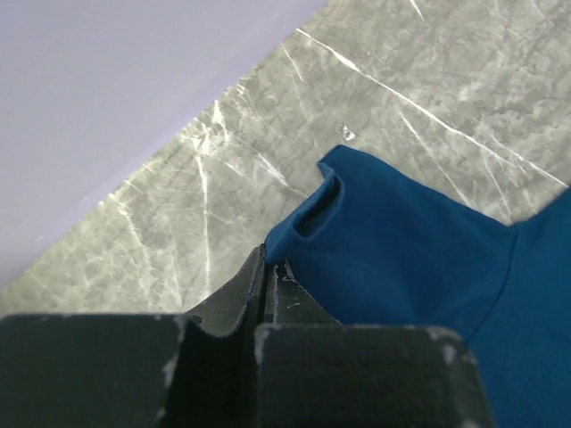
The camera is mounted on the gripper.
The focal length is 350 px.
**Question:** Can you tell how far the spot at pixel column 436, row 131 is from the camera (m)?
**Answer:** around 0.243 metres

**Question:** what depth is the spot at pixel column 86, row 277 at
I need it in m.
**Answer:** around 0.255 metres

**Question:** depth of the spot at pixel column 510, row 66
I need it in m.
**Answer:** around 0.246 metres

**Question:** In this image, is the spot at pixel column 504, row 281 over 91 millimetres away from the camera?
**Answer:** yes

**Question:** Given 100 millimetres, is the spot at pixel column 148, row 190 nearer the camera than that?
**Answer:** no

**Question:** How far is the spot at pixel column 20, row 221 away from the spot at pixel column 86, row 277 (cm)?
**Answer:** around 6.1 centimetres

